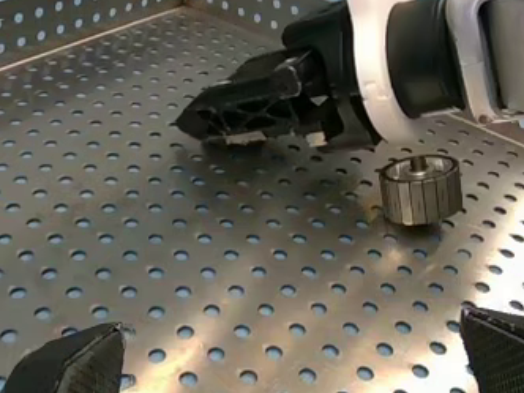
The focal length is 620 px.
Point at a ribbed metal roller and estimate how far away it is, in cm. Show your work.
Pixel: (420, 185)
Edges: (382, 192), (460, 187)
Apparent size = √((460 − 382)² + (192 − 187)²) = 78 px
Actual size ≈ 3.4 cm
Distance from the camera = focal length × actual size ÷ apparent size = 620 × 3.4 ÷ 78 = 27.0 cm
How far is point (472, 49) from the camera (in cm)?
22.7
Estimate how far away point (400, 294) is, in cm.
24.9
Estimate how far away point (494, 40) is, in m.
0.222
